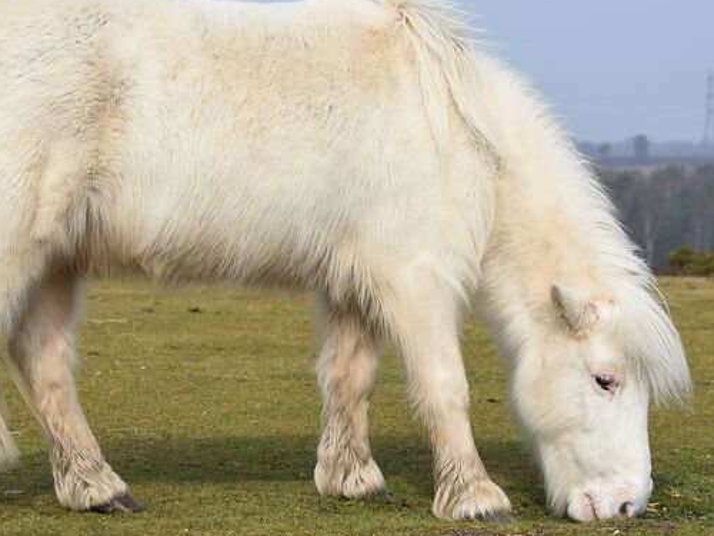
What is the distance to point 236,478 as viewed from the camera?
8.57 metres

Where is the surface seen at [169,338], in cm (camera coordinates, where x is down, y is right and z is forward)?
(75, -202, 1516)

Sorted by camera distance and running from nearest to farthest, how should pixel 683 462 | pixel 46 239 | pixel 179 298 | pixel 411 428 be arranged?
pixel 46 239, pixel 683 462, pixel 411 428, pixel 179 298

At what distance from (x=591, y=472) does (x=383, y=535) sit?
139 centimetres

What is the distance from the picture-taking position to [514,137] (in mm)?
7958

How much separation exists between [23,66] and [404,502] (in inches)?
125

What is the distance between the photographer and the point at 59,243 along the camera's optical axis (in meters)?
7.14

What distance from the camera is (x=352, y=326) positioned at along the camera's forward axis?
8.19 meters

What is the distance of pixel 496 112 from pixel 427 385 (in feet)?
5.39

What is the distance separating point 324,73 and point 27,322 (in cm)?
211

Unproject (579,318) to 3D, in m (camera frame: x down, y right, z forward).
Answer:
(0.27, 1.18, 7.54)

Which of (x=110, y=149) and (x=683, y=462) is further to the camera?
(x=683, y=462)

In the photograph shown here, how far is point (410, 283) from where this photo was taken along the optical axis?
7.49 meters

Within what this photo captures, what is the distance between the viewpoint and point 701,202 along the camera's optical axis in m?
75.1

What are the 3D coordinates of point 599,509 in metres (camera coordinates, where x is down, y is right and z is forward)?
(1.25, 1.25, 7.33)

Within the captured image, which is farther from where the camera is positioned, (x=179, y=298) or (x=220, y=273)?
(x=179, y=298)

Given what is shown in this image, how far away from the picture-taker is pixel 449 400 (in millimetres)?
7491

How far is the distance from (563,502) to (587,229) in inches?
59.3

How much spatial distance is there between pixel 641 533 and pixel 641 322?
136 cm

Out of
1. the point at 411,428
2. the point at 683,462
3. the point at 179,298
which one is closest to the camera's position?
the point at 683,462

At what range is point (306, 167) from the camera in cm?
745

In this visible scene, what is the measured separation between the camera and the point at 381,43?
7.82 metres
